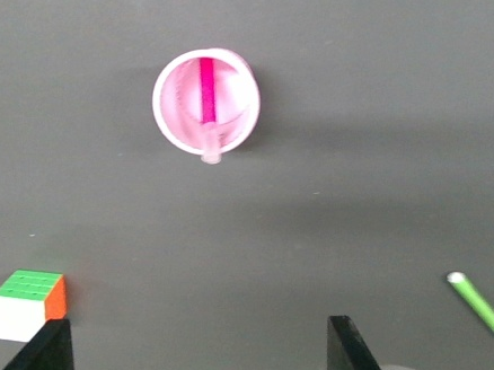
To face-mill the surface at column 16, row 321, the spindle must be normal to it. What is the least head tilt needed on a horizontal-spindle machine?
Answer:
89 degrees
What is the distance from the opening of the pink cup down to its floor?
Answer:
9.5 centimetres
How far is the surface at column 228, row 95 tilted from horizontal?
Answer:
4 degrees
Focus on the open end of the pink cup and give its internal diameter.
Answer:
8.3 centimetres
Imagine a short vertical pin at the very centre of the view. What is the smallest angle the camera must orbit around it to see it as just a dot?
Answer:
20 degrees
